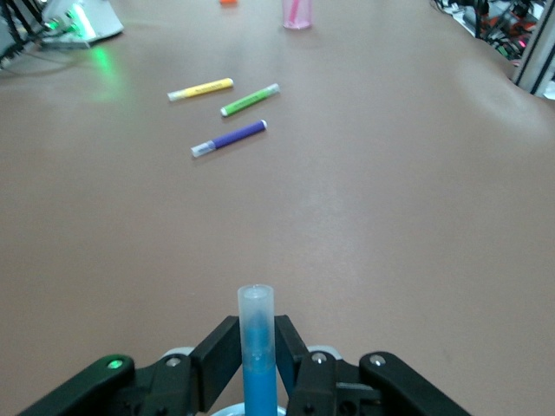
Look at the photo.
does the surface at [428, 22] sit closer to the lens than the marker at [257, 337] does Nope.
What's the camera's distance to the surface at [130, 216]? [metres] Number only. 0.44
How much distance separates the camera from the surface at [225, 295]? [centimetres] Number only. 35
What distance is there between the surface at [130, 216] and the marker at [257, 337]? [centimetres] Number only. 36
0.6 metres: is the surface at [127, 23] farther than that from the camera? Yep.
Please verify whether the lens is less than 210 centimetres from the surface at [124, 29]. Yep.
